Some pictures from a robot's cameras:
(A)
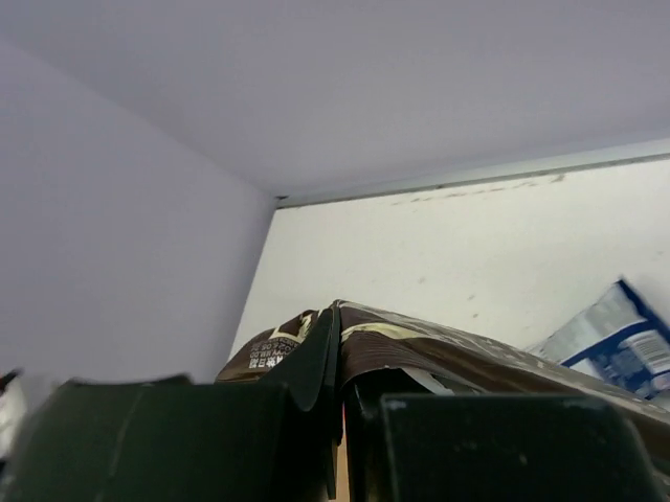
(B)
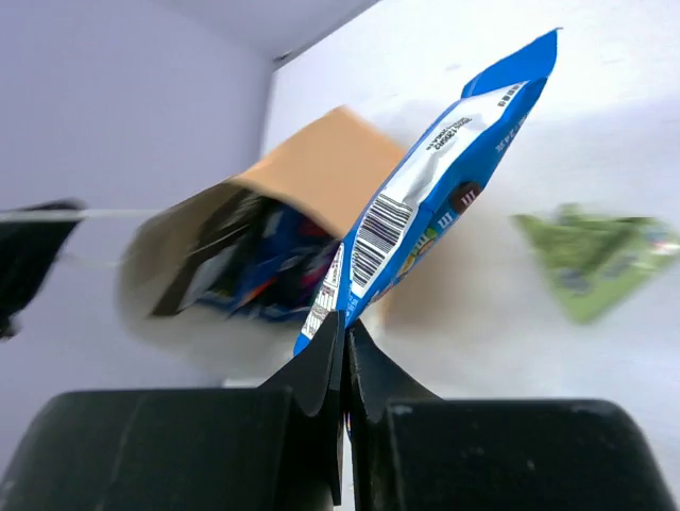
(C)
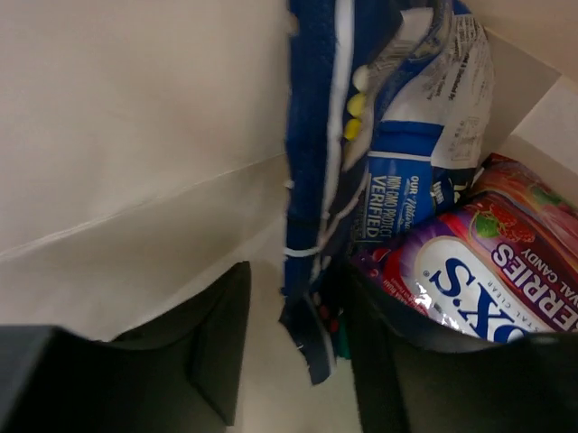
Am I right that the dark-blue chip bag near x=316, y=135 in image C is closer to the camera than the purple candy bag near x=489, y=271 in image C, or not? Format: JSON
{"result": true}
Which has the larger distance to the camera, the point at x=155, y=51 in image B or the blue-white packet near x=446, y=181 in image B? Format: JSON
{"result": "point at x=155, y=51 in image B"}
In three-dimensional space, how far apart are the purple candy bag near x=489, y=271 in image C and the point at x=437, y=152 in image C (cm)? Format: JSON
{"result_cm": 6.0}
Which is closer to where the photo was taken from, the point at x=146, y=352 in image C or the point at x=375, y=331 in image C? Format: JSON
{"result": "point at x=146, y=352 in image C"}
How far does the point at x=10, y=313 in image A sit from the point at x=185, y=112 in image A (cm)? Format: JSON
{"result_cm": 45.5}
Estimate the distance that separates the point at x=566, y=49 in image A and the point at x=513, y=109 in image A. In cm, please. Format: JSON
{"result_cm": 11.1}
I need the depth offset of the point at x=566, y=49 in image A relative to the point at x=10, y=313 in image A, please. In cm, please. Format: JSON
{"result_cm": -26.7}
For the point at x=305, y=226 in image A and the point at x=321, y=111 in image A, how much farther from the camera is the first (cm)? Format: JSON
{"result_cm": 25.7}
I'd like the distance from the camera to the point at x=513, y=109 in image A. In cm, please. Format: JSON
{"result_cm": 52.0}
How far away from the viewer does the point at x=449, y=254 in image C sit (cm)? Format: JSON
{"result_cm": 16.4}
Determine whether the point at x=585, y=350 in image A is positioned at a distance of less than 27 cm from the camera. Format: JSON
{"result": false}
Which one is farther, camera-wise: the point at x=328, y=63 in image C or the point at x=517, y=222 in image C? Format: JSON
{"result": "point at x=517, y=222 in image C"}
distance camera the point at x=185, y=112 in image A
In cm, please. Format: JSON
{"result_cm": 76.0}
